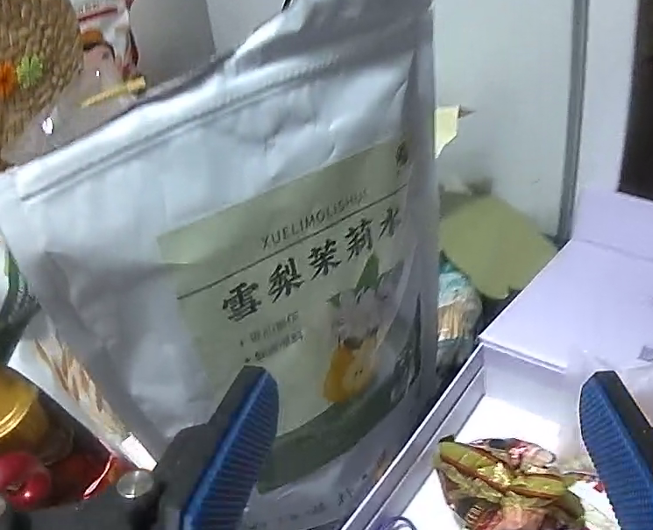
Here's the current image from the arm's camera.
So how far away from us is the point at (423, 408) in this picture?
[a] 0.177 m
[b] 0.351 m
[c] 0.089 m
b
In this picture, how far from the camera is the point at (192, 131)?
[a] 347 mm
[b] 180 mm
b
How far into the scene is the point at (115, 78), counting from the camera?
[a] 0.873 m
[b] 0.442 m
b
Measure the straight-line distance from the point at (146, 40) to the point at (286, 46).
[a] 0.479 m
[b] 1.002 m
a
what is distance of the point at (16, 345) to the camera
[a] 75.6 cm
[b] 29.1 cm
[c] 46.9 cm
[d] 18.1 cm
b
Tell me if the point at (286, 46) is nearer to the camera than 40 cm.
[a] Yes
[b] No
a
